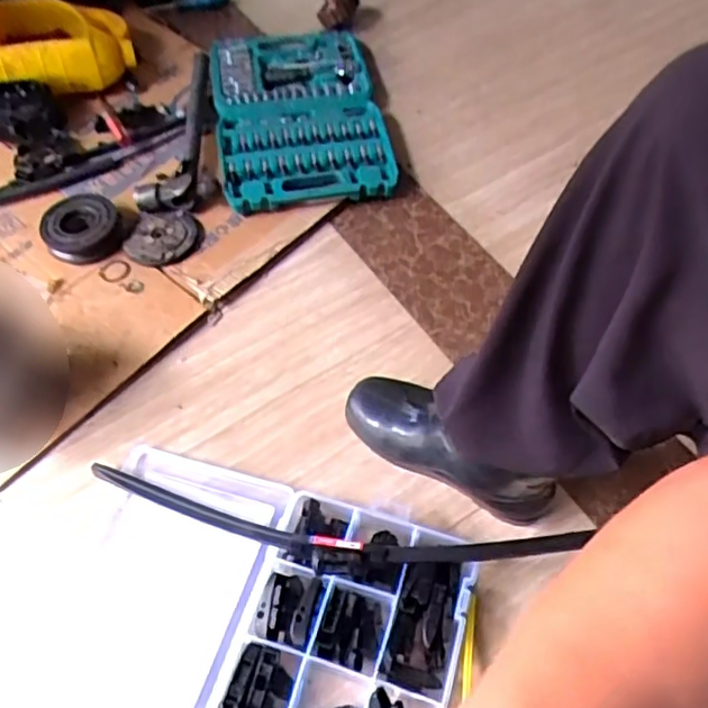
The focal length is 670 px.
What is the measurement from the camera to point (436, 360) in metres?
0.825

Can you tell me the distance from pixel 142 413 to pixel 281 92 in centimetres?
53.1

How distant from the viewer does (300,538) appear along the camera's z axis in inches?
25.51

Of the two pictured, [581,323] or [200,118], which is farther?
[200,118]

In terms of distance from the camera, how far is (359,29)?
116.2 centimetres

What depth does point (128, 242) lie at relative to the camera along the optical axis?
3.005 feet

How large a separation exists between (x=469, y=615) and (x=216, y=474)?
30.7 centimetres

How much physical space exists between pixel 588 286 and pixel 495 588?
1.285ft

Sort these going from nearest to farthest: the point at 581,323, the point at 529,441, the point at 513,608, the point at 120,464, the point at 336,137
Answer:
the point at 581,323 → the point at 529,441 → the point at 513,608 → the point at 120,464 → the point at 336,137

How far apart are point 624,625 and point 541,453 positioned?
270mm

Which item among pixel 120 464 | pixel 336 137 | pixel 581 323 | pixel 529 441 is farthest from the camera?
pixel 336 137

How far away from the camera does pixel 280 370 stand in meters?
0.834

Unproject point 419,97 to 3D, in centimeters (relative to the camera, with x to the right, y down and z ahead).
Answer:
(10.8, -42.1, 109.7)

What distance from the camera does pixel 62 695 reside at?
685 mm

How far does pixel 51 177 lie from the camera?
38.45 inches

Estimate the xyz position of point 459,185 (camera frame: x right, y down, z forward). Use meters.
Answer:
(0.162, -0.259, 1.034)

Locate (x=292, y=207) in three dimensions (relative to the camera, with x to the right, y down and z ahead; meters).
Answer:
(-0.086, -0.206, 0.943)

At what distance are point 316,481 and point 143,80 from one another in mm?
742

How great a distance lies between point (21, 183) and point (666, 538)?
0.980m

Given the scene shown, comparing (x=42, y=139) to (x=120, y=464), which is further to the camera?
(x=42, y=139)

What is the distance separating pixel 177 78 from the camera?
42.42 inches

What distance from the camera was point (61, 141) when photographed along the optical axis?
40.24 inches

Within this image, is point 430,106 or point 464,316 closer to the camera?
point 464,316
